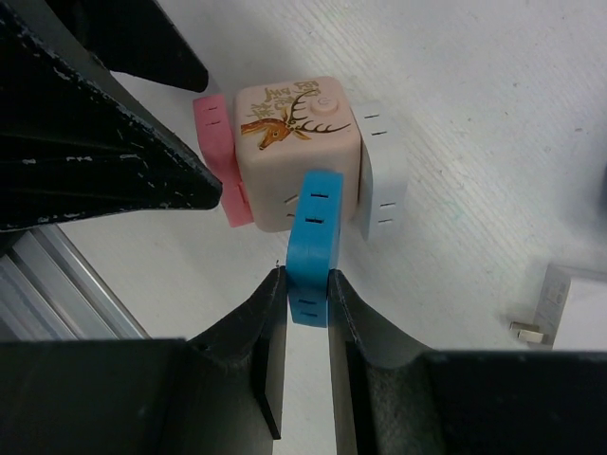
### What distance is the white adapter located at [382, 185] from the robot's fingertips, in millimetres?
~53 mm

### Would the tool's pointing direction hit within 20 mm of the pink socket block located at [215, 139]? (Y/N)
N

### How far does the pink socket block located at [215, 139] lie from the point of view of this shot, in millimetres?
~177 mm

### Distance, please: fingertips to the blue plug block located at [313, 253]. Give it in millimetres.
~17 mm

